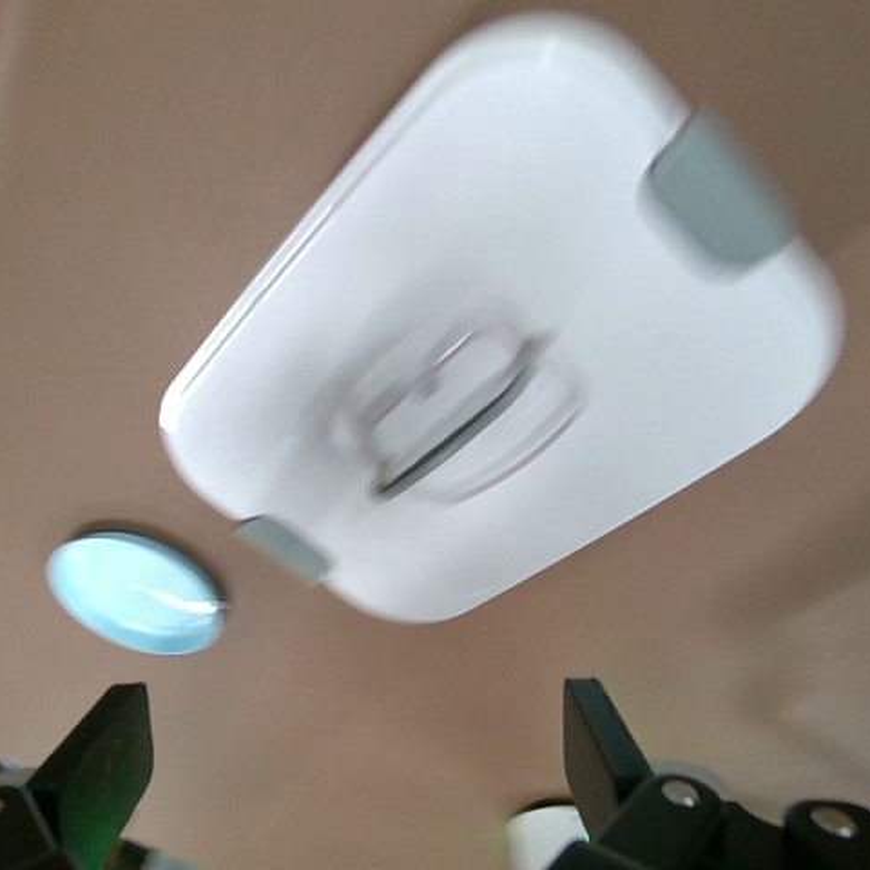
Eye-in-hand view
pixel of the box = column 582, row 254
